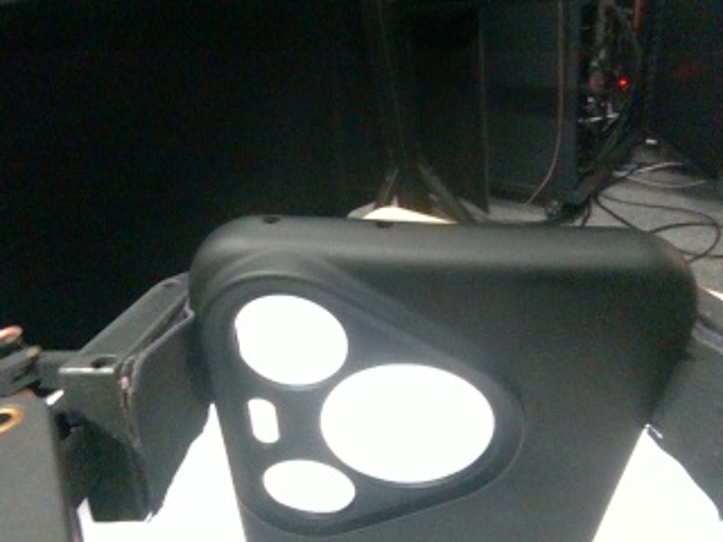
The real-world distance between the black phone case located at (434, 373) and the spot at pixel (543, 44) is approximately 4.7 ft.
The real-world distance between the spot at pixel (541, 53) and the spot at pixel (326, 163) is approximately 2.2 ft.
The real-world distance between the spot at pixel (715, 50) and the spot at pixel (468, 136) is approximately 2.4 ft.
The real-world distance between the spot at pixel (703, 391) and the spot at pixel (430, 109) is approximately 5.0 ft.
